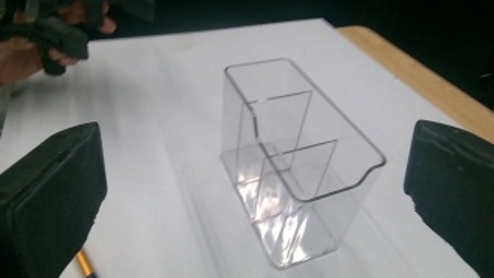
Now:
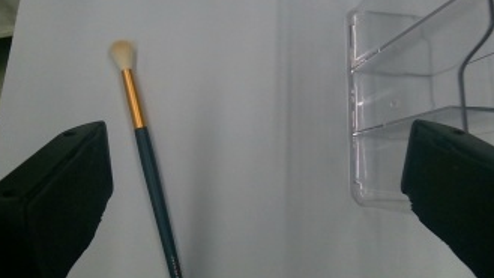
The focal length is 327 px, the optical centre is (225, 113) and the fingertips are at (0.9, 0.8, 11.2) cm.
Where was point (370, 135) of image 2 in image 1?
[266, 219]
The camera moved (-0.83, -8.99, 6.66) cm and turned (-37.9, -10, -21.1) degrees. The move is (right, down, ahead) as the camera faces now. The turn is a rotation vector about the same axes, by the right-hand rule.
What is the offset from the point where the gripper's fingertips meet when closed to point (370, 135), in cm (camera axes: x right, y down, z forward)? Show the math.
In image 1: (266, 219)
Lens distortion: small
Corrected for the turn = (266, 219) rotated by (37.9, 10, 21.1) degrees = (325, 18)
Disparity in y = 18 - 135 = -117 px
Pixels from centre = 18 - 113 = -95 px
Depth = (focal length * move down - pixels from centre * move ahead) / disparity = (327 * (-8.99) - (-95) * 6.66) / (-117) = (-2939.73 - (-632.7)) / (-117) = -2307.03 / (-117) = 19.7 cm
Right of the camera = (x - centre x) * depth / focal length = (370 - 225) * 19.7 / 327 = 8.7 cm
Down from the camera = (y - centre y) * depth / focal length = (135 - 113) * 19.7 / 327 = 1.3 cm
From the fingertips = (right, down, depth) - fingertips = (8.7, 1.3, 19.7) - (0.9, 0.8, 11.2) = (7.8, 0.5, 8.5) cm
Would the fingertips close on that exact spot? no
